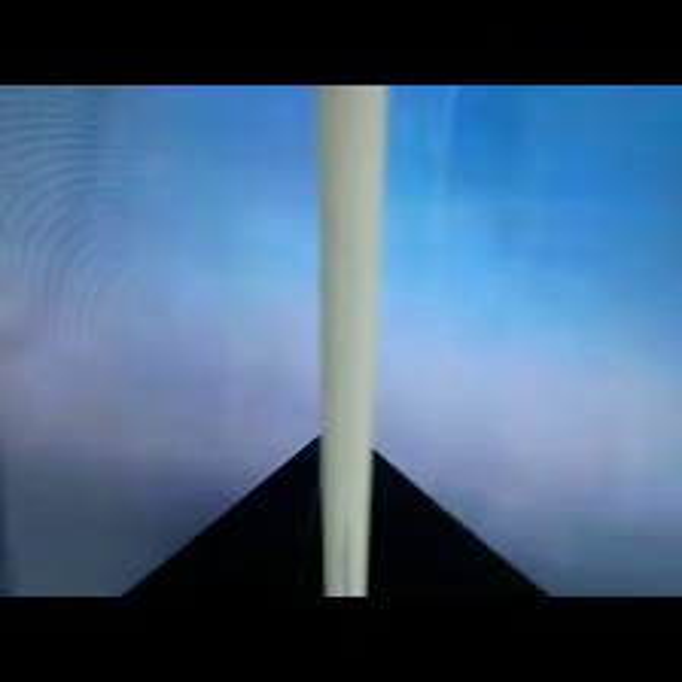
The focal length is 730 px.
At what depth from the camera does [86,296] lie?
8.23 inches

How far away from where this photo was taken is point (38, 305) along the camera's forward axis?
21.3cm

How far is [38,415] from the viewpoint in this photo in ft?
0.73

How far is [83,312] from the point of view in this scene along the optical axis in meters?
0.21

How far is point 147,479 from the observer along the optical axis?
0.22 m
